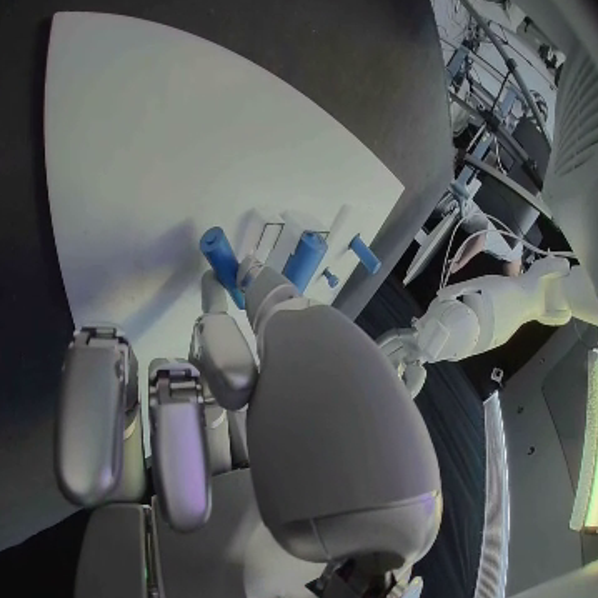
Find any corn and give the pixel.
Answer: Can't see any corn
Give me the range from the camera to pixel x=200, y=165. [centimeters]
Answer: 9.7
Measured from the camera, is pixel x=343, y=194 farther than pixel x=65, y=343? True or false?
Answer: True
